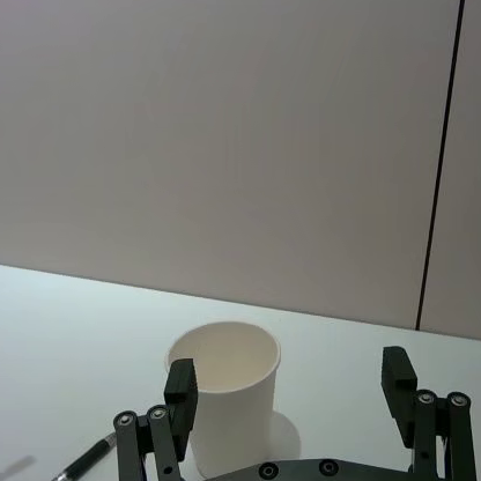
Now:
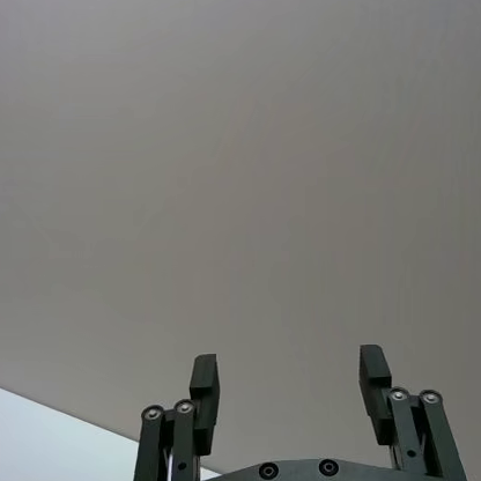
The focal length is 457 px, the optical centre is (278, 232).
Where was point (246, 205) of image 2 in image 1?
[169, 101]
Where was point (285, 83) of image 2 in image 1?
[185, 3]
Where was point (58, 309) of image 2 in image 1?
[24, 196]
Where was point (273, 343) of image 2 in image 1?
[203, 200]
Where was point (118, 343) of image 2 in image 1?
[84, 216]
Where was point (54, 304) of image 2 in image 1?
[20, 193]
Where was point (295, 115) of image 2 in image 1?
[197, 29]
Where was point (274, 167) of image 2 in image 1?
[186, 70]
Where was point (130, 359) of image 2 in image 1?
[95, 226]
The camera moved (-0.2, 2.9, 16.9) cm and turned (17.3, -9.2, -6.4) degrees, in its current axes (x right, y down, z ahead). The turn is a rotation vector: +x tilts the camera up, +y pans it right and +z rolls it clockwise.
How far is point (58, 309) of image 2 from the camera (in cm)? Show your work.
Match in image 1: (24, 196)
Lens distortion: small
Corrected for the turn = (24, 196) rotated by (-17.3, 9.2, 6.4) degrees = (108, 310)
Disparity in x = 108 − 58 = 50 px
Pixels from centre = 108 − 278 = -170 px
Depth = (focal length × move right − pixels from centre × move ahead) / disparity = (457 × (-0.2) − (-170) × 16.9) / 50 = (-91.4 − (-2873)) / 50 = 2781.6 / 50 = 55.6 cm
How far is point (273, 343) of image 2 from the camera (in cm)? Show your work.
Match in image 1: (203, 200)
Lens distortion: small
Corrected for the turn = (203, 200) rotated by (-17.3, 9.2, 6.4) degrees = (273, 335)
Disparity in y = 335 − 343 = -8 px, too small to triangulate
Depth ≈ 41.2 cm
